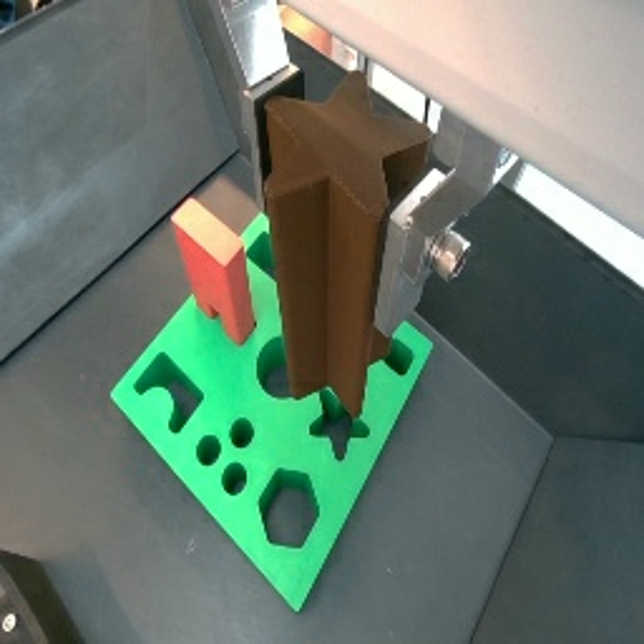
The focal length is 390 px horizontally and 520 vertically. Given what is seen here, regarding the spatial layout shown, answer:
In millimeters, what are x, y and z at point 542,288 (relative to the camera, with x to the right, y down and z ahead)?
(212, -24, 363)

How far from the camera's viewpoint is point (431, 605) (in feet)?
1.167

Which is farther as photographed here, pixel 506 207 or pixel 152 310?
pixel 152 310

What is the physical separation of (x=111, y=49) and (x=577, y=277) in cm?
54.8

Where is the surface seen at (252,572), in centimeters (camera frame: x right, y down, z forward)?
(-5.7, 17.4, 36.2)

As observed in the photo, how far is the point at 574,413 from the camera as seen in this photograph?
0.391 metres

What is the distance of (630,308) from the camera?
31.5 cm

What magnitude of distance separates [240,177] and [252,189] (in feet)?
0.085

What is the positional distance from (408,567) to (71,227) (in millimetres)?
465

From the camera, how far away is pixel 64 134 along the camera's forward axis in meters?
0.456

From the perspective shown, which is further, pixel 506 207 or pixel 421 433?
pixel 421 433

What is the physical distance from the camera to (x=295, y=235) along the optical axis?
0.409ft

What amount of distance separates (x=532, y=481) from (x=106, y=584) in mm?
421

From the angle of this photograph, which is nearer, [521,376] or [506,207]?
[506,207]

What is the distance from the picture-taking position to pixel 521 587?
13.55 inches

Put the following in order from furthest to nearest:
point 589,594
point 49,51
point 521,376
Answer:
point 49,51 > point 521,376 > point 589,594

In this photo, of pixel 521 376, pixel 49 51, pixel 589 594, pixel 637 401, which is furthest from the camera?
pixel 49 51

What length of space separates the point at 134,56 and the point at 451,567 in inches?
22.55

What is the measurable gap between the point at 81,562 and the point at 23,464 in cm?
10.3

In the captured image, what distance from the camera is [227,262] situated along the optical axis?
1.028ft

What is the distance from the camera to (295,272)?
134 millimetres

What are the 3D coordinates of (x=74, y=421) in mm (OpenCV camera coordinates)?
(-254, 79, 411)

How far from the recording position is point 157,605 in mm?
348
